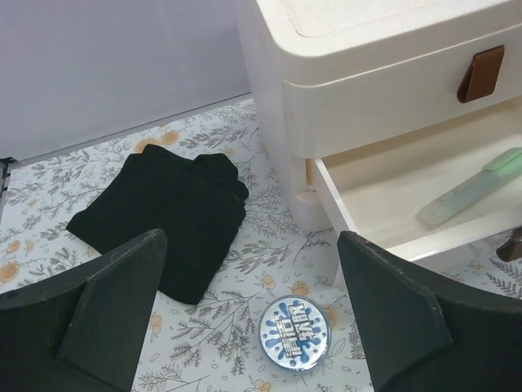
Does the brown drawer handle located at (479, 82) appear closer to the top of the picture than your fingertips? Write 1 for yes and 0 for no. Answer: 1.
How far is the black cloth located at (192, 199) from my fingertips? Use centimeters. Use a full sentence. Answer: The black cloth located at (192, 199) lies roughly 27.1 centimeters from the fingertips.
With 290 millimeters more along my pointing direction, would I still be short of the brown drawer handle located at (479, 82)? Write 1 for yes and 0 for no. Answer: 0
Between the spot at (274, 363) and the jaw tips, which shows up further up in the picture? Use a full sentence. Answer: The jaw tips are further up in the picture.
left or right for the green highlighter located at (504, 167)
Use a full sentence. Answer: For alignment with the green highlighter located at (504, 167), the direction of travel is right.
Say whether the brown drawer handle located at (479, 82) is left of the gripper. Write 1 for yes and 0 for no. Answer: 0
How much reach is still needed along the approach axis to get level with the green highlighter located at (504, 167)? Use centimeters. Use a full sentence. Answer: In the gripper's forward direction, the gap from the tips to the green highlighter located at (504, 167) measures 12.3 centimeters.
